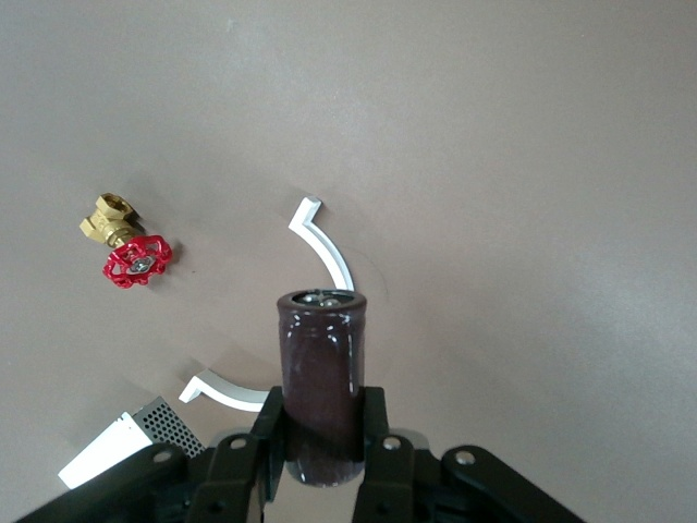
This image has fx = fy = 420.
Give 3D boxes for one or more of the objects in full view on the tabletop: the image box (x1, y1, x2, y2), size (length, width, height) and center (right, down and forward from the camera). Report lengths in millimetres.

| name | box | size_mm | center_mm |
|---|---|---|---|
| brass valve red handle | [103, 235, 172, 289] | [46, 25, 48] | [-160, -1, 332] |

